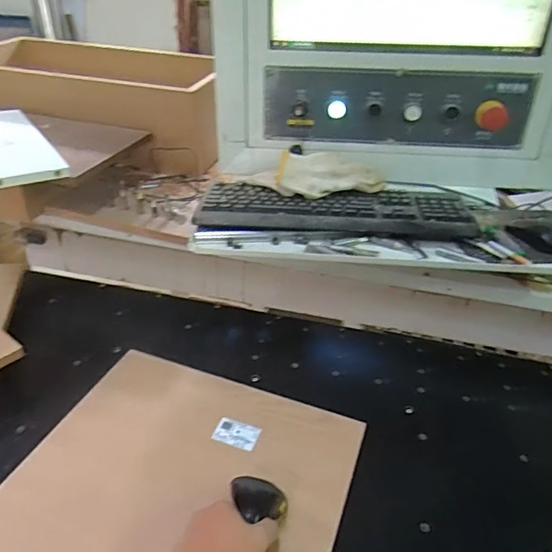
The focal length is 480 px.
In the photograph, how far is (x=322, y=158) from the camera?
82.8cm

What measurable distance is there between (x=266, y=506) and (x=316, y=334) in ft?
1.341

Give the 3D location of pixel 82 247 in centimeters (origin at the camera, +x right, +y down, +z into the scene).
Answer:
(-53.4, -7.8, 133.2)

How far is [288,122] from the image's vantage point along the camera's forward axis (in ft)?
2.830

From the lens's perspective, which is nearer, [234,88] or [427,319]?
[234,88]

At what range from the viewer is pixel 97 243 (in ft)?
4.260

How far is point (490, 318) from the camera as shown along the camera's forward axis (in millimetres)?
1197

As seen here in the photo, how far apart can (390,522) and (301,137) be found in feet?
2.097

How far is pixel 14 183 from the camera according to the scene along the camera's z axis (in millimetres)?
800

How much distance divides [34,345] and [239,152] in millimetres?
494

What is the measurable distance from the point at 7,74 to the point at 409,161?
0.893 meters

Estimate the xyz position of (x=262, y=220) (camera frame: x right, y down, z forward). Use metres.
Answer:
(-0.021, -0.088, 0.771)

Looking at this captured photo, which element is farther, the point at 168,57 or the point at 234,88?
the point at 168,57

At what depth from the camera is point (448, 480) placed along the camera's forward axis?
679 mm

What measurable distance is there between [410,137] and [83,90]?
2.370 feet

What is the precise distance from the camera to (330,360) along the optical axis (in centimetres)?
84.2

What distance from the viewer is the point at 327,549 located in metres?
0.554

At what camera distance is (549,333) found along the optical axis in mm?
1169

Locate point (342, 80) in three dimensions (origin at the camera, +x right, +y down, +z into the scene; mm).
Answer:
(112, -332, 821)

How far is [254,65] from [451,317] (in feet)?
2.563

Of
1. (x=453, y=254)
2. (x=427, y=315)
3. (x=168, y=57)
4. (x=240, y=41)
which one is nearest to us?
(x=453, y=254)

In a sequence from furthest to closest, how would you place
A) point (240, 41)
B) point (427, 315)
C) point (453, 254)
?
1. point (427, 315)
2. point (240, 41)
3. point (453, 254)

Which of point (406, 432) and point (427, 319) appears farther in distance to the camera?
point (427, 319)
